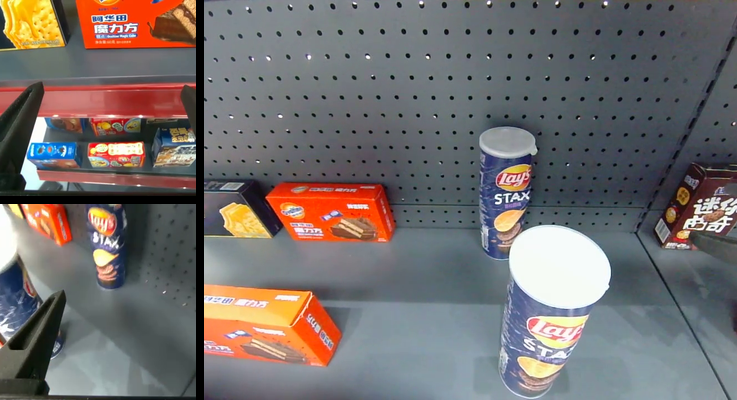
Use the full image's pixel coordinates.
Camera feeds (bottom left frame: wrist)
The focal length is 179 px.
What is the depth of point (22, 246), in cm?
52.3
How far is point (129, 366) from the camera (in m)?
0.316
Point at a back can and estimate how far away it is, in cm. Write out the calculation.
Position in the image: (107, 247)
Opposite edges: (92, 247), (124, 244)
Size in pixels = √((124 - 92)² + (247 - 244)²) = 32 px
True size ≈ 5.9 cm
Depth = focal length · true size / size in pixels = 179 · 5.9 / 32 = 33.0 cm
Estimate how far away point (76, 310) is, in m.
0.387
